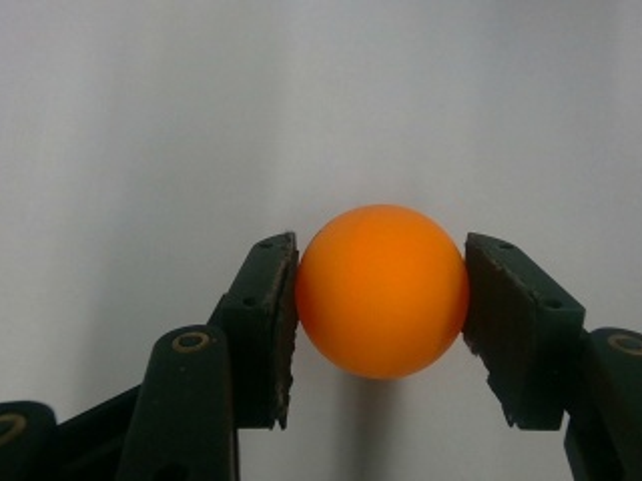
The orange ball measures 0.033 m across.
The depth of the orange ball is 0.076 m.
